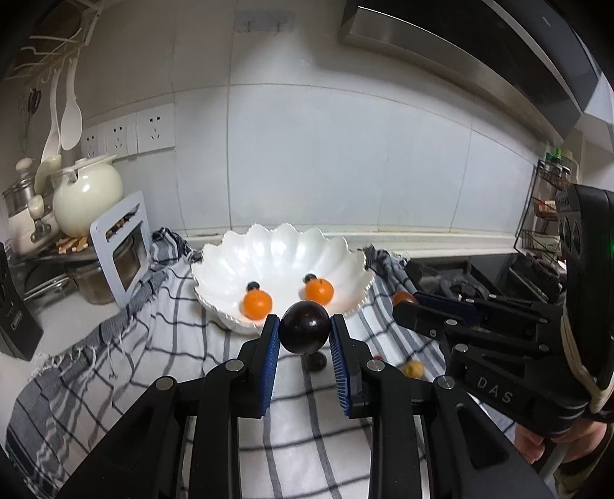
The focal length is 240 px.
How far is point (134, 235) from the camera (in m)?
0.38
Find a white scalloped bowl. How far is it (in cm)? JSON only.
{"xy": [276, 258], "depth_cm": 46.8}
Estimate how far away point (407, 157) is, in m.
0.46
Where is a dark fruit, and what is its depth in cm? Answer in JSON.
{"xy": [306, 323], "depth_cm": 10.7}
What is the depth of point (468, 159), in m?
0.48
